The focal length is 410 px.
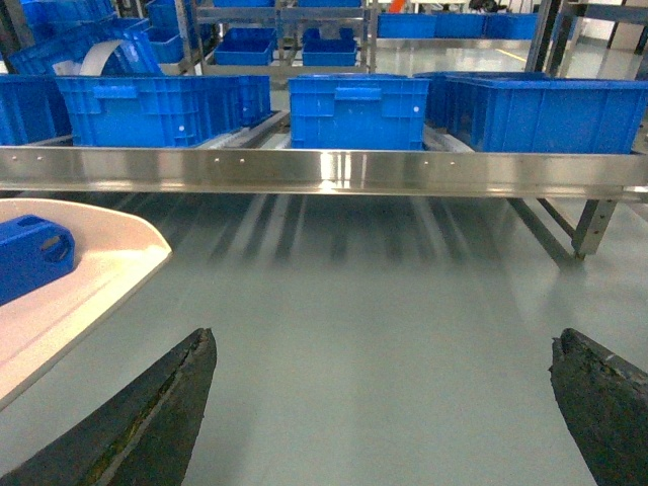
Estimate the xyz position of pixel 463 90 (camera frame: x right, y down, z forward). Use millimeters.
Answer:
(352, -426, 1078)

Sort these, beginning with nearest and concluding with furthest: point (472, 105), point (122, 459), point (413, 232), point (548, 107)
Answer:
point (122, 459)
point (548, 107)
point (472, 105)
point (413, 232)

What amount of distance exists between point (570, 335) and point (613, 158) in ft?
3.230

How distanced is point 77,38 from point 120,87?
2.007 ft

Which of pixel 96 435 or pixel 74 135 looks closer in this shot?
pixel 96 435

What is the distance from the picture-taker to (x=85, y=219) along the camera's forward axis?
32.1 cm

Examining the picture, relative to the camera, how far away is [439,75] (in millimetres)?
1211

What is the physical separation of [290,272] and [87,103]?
647mm

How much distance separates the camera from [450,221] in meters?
1.461

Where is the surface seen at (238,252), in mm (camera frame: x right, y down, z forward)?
(-282, 7, 1242)

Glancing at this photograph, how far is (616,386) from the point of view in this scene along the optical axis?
0.255 ft

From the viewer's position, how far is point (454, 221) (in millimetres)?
1462

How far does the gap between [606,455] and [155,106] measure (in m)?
1.038

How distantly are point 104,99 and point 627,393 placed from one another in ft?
3.650

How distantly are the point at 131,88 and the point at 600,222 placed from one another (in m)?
1.257

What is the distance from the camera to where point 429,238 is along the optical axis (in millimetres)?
1342

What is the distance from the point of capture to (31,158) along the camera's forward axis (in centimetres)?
91.7

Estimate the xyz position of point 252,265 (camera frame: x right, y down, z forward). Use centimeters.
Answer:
(-22.7, 4.5, 118.1)

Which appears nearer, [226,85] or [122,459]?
[122,459]

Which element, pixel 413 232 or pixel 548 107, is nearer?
pixel 548 107

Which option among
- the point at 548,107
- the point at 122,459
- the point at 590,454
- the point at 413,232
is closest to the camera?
the point at 122,459

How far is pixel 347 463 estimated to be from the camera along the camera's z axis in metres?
0.695

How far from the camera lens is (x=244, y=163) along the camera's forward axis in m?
0.884
